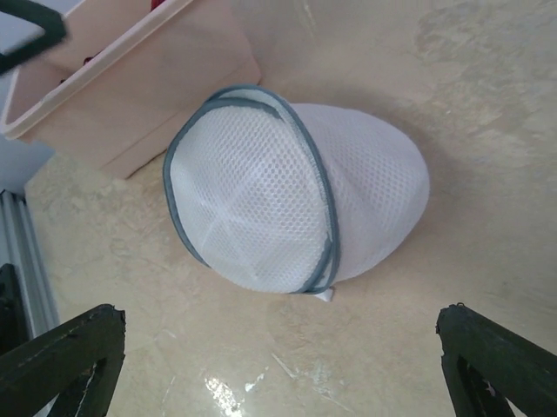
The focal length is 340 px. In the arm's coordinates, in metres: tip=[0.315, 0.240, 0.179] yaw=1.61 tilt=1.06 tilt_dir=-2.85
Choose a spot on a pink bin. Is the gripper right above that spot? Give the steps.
Pink bin: at (120, 106)
Where the gripper would land: (383, 376)
Offset right in the picture ≈ -0.231 m
Offset up in the picture ≈ 0.267 m
Picture right, in the arm's axes = (cos(yaw), sin(yaw)) = (cos(1.61), sin(1.61)) = (-0.039, 0.999)
Picture up, in the arm's axes = (-sin(yaw), cos(yaw)) = (-0.999, -0.039)
Move = offset right × picture right + offset up × picture up = -0.231 × (-0.039, 0.999) + 0.267 × (-0.999, -0.039) = (-0.258, -0.241) m
Target = tip + move = (0.315, 0.240) + (-0.258, -0.241) = (0.057, -0.001) m
Length of the move = √((-0.258)² + (-0.241)²) = 0.353 m
Lined up (within 0.02 m)? 0.353 ≥ 0.02, so no
